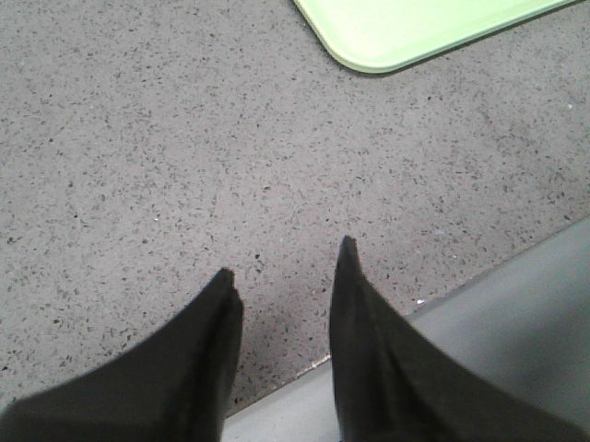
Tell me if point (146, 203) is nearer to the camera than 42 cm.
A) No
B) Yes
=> B) Yes
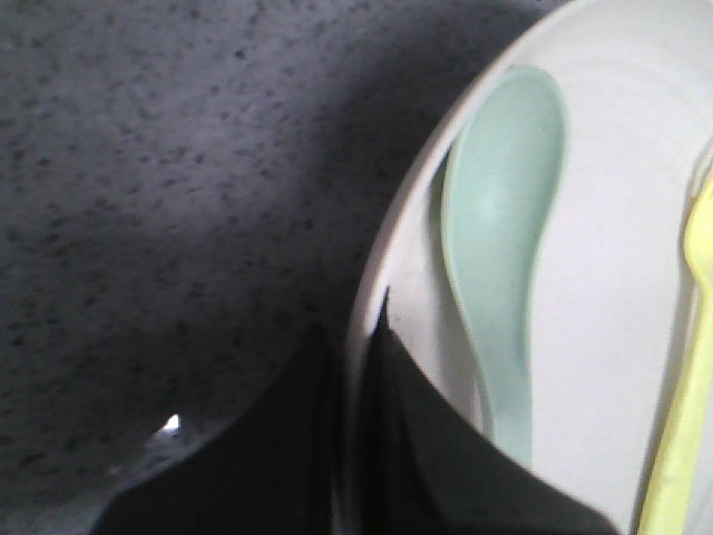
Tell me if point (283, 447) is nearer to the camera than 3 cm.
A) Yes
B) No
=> B) No
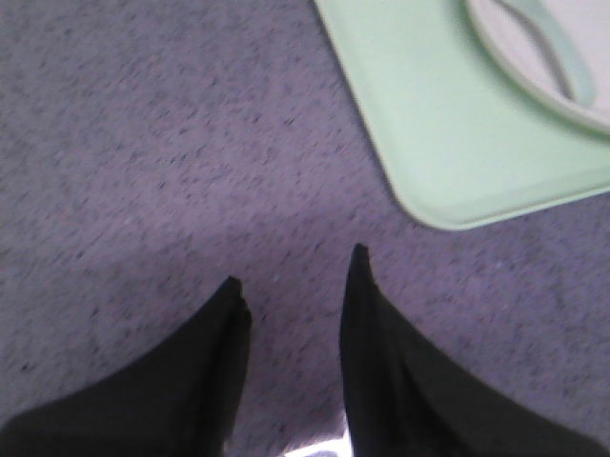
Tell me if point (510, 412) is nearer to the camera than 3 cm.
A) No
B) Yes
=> A) No
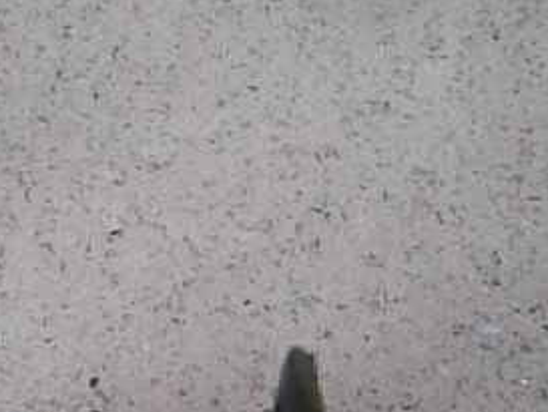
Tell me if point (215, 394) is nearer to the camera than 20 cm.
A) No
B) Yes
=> A) No
